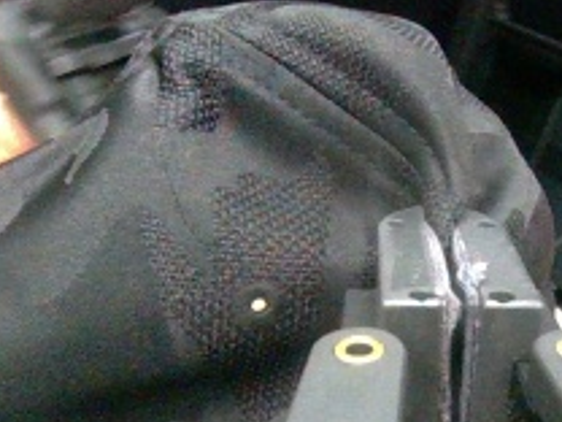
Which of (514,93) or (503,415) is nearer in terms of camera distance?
(503,415)

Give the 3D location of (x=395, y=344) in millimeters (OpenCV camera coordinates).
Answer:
(15, 17, 74)

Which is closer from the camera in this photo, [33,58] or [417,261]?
[417,261]

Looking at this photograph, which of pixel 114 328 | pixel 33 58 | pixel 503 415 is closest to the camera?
pixel 503 415

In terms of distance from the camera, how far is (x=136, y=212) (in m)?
0.111

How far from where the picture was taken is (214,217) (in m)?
0.109

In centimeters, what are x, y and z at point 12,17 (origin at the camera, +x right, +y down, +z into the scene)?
(-10.1, -7.4, 24.7)

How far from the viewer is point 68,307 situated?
107 mm

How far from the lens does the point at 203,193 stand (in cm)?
11.1

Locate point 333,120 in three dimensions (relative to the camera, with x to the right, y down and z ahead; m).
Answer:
(0.011, -0.018, 0.115)

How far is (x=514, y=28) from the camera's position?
1457mm

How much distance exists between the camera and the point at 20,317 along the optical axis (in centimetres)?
10.9

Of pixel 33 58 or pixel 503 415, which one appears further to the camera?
pixel 33 58

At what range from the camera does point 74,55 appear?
25.4 cm

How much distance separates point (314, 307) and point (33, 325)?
48 millimetres

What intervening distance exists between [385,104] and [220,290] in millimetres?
48

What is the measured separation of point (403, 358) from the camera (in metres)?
0.071

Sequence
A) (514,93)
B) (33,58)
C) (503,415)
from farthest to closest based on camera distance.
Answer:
(514,93) > (33,58) > (503,415)

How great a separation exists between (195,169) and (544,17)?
166.7cm

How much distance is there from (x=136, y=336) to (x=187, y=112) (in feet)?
0.140

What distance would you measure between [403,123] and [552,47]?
1.444m

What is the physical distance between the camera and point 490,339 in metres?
0.079

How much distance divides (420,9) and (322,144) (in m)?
1.565
